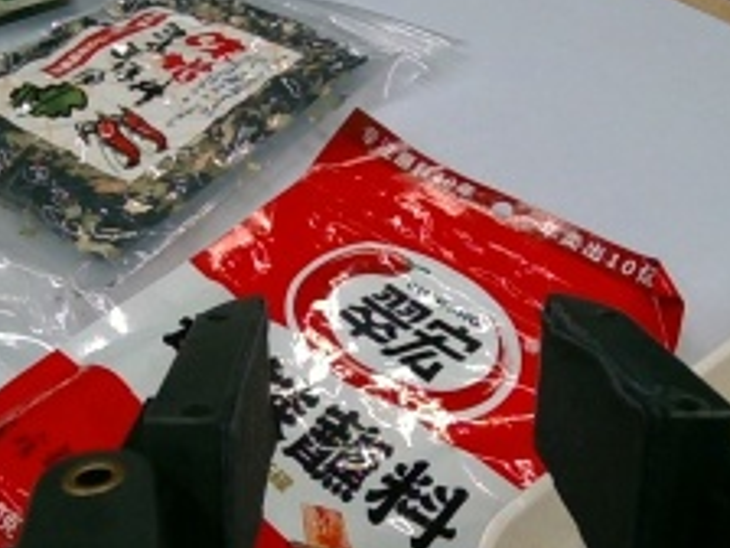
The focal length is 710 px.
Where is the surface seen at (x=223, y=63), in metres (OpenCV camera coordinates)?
(-0.069, -0.101, 0.343)

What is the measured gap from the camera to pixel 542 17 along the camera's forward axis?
0.421 metres

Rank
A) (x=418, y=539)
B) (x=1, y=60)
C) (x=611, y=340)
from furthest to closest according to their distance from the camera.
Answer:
(x=1, y=60), (x=418, y=539), (x=611, y=340)

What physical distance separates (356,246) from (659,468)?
0.204m

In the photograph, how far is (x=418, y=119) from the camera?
13.46 inches

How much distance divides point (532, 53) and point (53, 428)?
31.3cm

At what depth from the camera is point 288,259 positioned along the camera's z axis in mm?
266

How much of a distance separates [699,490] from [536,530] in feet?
0.308

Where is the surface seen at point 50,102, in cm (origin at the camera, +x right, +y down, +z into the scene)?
(-14.0, -7.6, 31.3)

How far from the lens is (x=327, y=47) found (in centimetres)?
36.3

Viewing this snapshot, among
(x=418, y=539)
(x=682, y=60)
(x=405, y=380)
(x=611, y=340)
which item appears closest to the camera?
(x=611, y=340)

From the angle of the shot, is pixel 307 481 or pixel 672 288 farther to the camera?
pixel 672 288

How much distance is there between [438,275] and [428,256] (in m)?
0.010

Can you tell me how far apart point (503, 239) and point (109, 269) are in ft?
0.479

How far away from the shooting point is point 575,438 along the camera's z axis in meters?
0.089

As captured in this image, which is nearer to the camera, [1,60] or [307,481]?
[307,481]

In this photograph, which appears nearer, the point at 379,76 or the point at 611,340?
the point at 611,340

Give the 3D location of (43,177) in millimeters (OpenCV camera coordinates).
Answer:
(-129, -39, 282)

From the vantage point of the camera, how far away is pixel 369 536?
190mm

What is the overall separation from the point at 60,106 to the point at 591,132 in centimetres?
24.4

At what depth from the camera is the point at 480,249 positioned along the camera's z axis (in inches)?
10.60

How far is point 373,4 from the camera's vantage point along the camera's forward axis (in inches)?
16.62

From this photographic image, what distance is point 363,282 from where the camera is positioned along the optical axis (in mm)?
259
